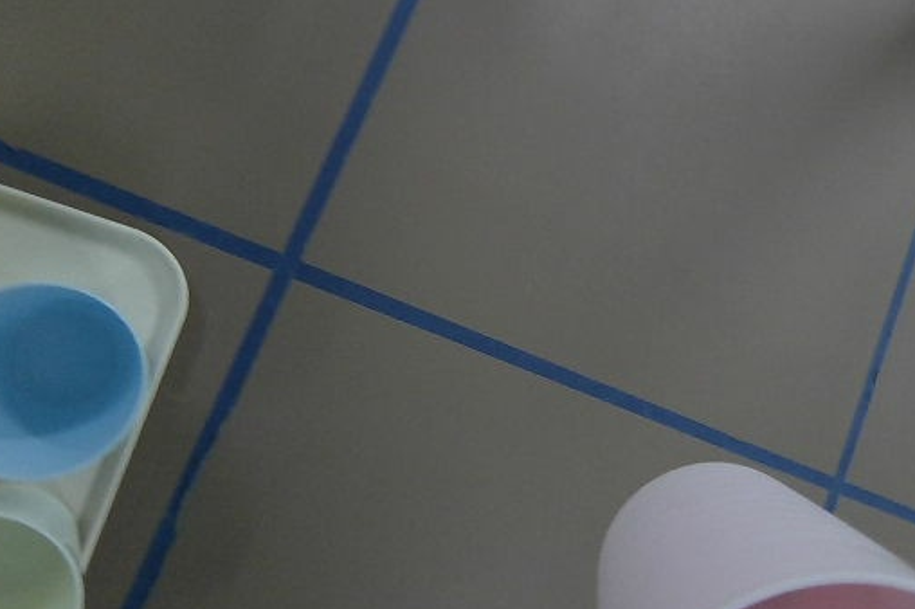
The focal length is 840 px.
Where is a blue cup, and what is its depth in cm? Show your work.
Position in the image: (60, 366)
Opposite edges: (61, 287), (61, 472)
Size in pixels = 472 − 287 = 185 px
Physical size ≈ 8.0 cm
Depth = focal length × physical size ÷ size in pixels = 840 × 8.0 ÷ 185 = 36.3 cm
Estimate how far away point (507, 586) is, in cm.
48.7
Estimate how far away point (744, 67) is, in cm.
53.6
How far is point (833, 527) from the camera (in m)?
0.17
